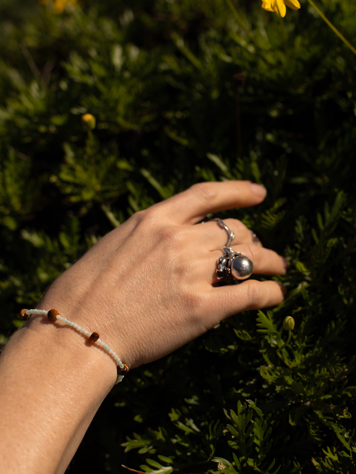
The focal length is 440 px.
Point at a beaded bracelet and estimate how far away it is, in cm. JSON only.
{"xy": [91, 335], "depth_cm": 22.0}
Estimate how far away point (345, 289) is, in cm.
26.3
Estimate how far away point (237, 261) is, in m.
0.24
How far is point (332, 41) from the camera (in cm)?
32.1
